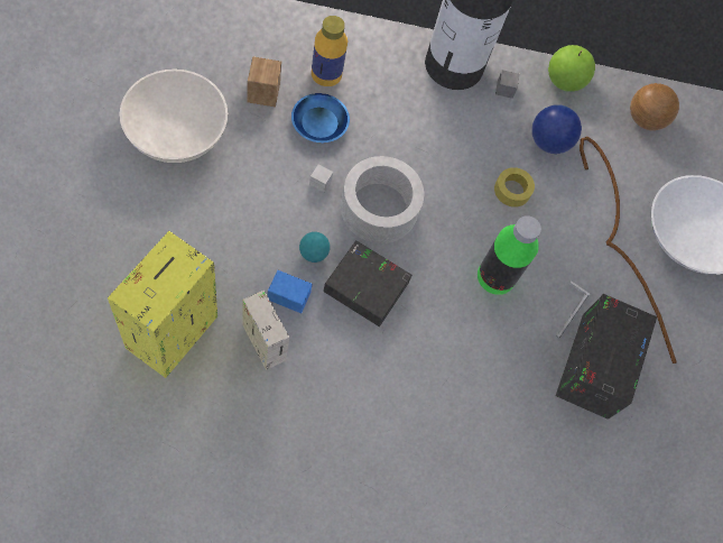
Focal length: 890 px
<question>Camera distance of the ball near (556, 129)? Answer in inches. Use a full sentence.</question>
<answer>The distance between the camera and the ball near (556, 129) comes out to 48.0 inches.</answer>
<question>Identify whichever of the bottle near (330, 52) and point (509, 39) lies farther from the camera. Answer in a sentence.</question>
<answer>In terms of distance to the camera, between the bottle near (330, 52) and point (509, 39) the larger belongs to point (509, 39).</answer>
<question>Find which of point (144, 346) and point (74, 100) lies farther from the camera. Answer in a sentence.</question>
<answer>Measured from the camera, the farther of point (144, 346) and point (74, 100) is point (74, 100).</answer>
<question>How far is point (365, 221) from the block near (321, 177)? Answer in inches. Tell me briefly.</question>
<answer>Straight-line distance, point (365, 221) to the block near (321, 177): 3.8 inches.</answer>
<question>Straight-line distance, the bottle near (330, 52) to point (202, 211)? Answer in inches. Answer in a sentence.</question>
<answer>The distance of the bottle near (330, 52) from point (202, 211) is about 10.9 inches.</answer>
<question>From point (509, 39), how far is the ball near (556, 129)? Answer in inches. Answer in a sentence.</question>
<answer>The 3D distance between point (509, 39) and the ball near (556, 129) comes to 22.1 inches.</answer>
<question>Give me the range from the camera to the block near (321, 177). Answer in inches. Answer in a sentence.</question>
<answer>The block near (321, 177) lies at roughly 46.7 inches from the camera.</answer>
